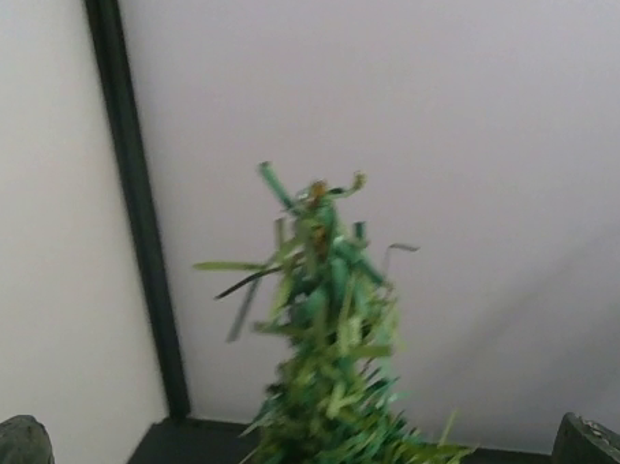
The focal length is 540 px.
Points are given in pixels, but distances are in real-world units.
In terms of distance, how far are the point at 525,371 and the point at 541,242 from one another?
0.592 ft

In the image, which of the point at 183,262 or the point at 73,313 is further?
the point at 183,262

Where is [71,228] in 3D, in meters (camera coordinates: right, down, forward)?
(-0.249, -0.003, 0.556)

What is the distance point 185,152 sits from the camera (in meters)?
0.65

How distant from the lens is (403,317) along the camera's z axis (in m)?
0.68

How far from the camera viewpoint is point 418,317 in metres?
0.67

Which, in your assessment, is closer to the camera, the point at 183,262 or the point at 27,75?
the point at 27,75

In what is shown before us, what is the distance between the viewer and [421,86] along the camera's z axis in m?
0.57

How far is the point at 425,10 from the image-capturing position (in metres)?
0.54

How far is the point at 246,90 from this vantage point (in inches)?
23.77

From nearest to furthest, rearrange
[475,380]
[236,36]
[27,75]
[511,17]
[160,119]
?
[27,75]
[511,17]
[236,36]
[160,119]
[475,380]

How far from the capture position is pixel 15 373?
481mm

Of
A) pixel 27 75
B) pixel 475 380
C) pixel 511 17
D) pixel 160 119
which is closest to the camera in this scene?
pixel 27 75

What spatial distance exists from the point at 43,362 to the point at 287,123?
14.10 inches

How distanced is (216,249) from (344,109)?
0.24m

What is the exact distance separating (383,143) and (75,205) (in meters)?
0.34

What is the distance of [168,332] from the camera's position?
0.73 metres

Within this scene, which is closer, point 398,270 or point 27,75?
point 27,75

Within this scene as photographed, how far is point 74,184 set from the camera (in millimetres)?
559

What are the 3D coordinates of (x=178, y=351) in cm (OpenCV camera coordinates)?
(-18.9, 17.1, 75.6)

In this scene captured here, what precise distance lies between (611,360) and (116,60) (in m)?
0.68

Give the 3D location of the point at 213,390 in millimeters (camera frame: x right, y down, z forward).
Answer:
(-144, 237, 785)

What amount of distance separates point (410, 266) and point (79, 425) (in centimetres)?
42.1
